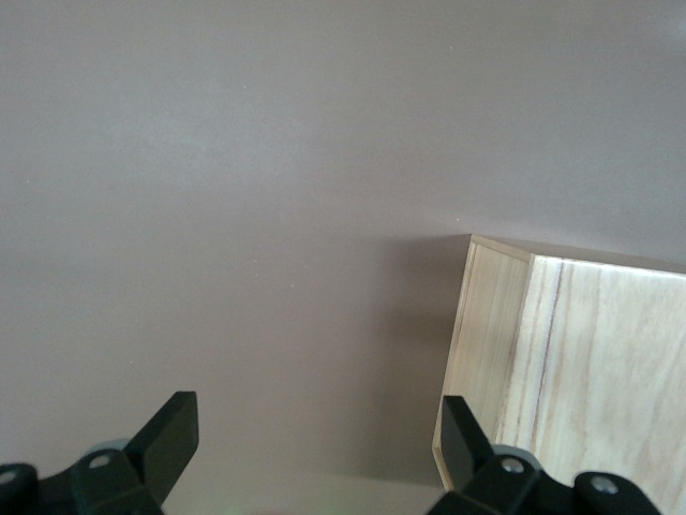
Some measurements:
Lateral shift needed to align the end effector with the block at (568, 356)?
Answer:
right 0.232 meters
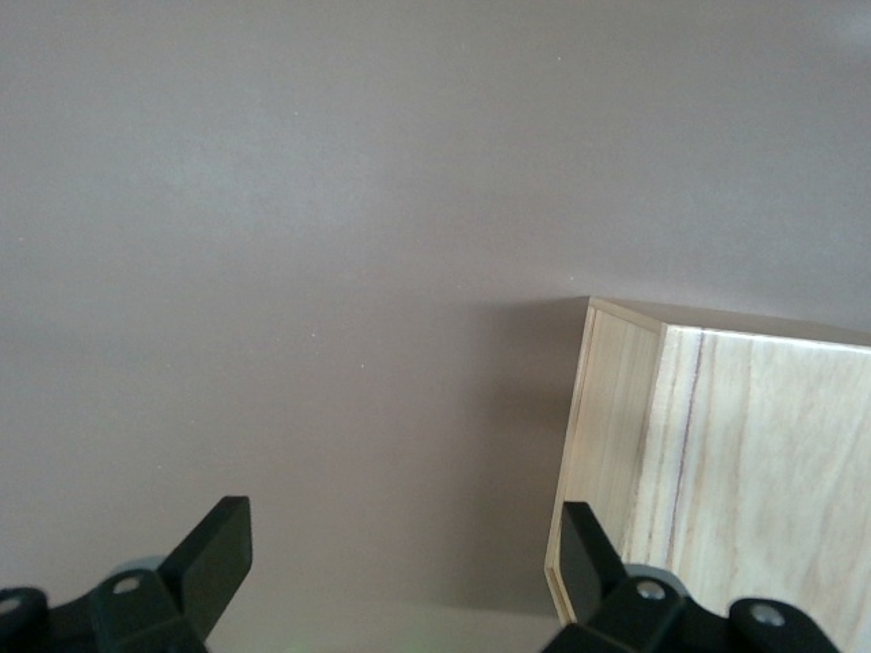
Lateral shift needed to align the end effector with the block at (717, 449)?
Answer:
right 0.226 meters
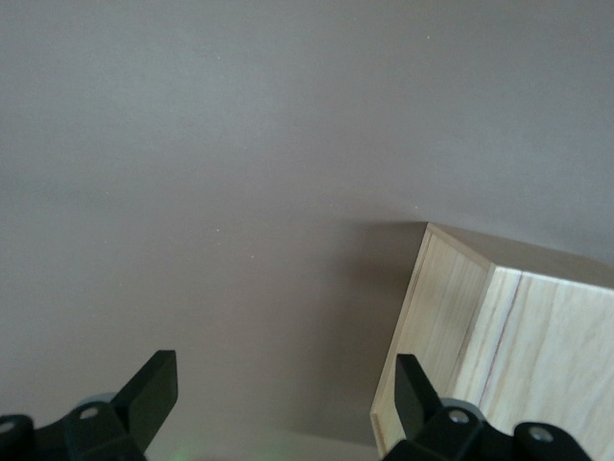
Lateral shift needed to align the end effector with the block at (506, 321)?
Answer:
right 0.207 meters
